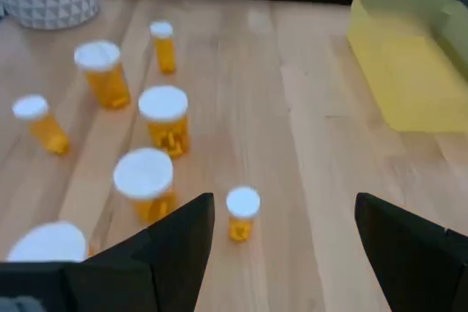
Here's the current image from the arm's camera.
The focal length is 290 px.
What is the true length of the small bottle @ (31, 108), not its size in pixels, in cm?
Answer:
close to 6.6 centimetres
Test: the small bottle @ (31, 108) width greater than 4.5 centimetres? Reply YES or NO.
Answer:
NO
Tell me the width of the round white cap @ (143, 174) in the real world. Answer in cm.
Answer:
Just about 4.4 centimetres.
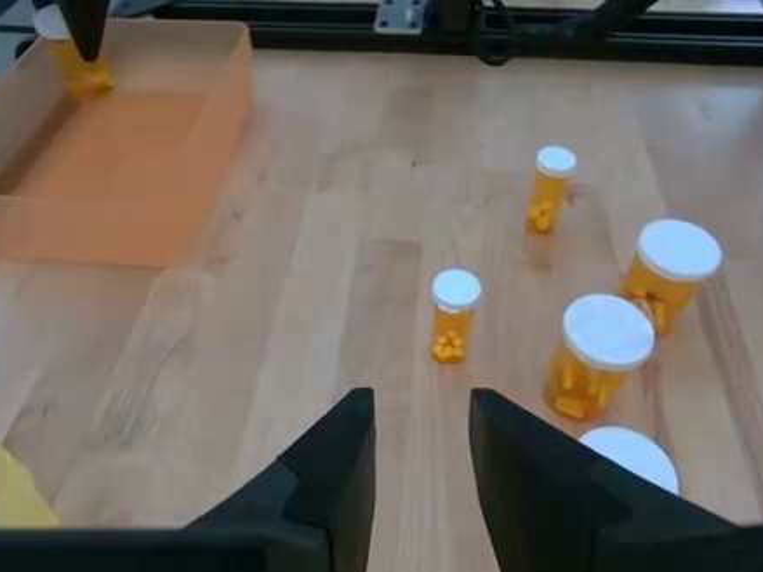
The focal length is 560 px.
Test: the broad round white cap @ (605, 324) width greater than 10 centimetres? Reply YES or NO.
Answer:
NO
